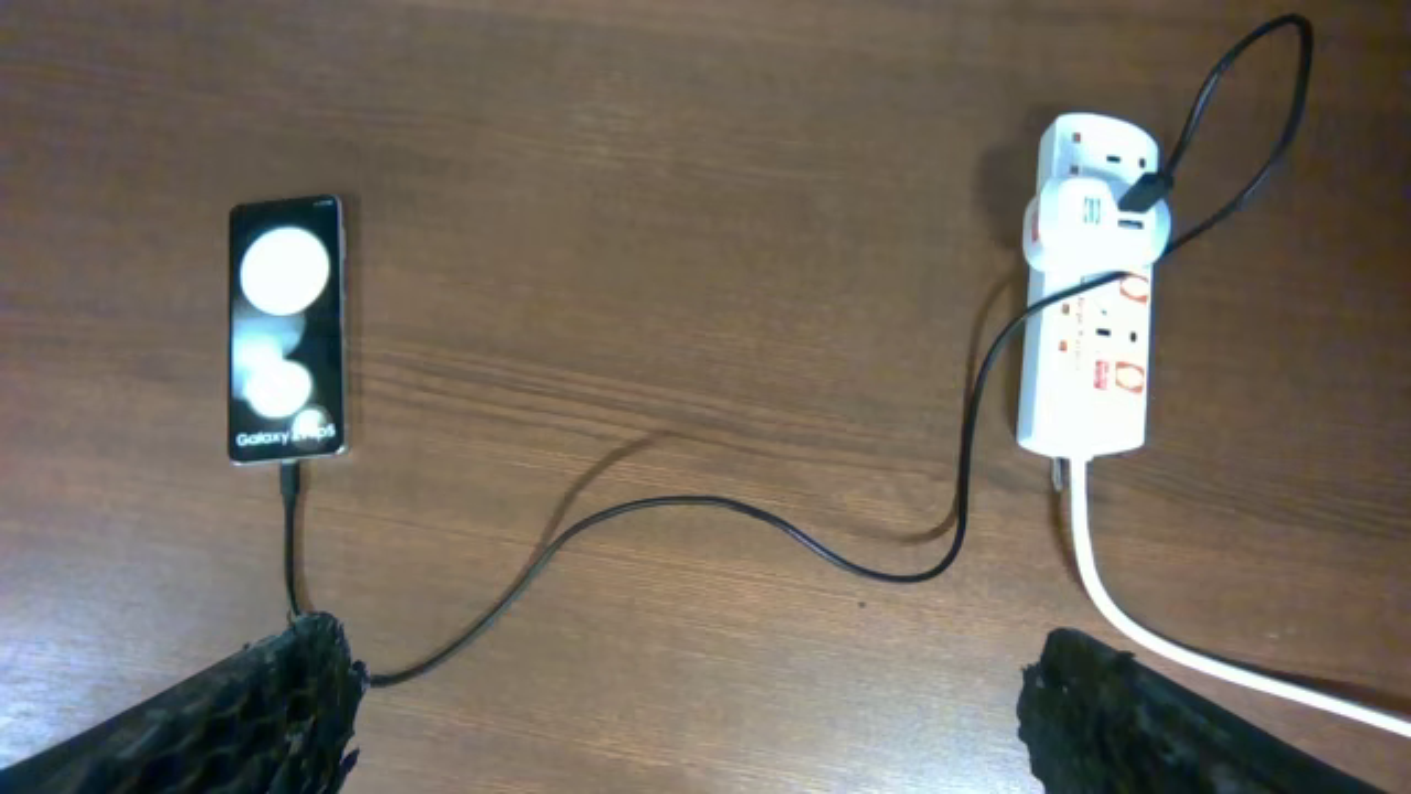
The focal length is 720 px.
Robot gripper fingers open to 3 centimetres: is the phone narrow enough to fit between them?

No

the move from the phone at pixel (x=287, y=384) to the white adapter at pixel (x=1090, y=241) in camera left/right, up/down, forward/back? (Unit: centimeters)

46.3 right, 7.7 up, 4.6 back

